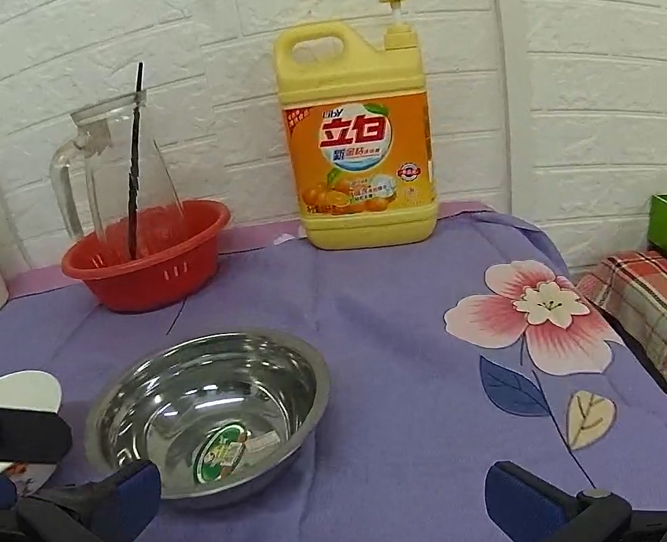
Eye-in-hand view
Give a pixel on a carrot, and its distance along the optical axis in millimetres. This photo doesn't show any carrot.
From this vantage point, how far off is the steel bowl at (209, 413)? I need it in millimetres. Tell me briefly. The steel bowl at (209, 413) sits 305 mm from the camera.
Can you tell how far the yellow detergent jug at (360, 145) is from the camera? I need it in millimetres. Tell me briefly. The estimated depth of the yellow detergent jug at (360, 145) from the camera is 490 mm.
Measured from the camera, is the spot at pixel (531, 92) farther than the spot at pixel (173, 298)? Yes.
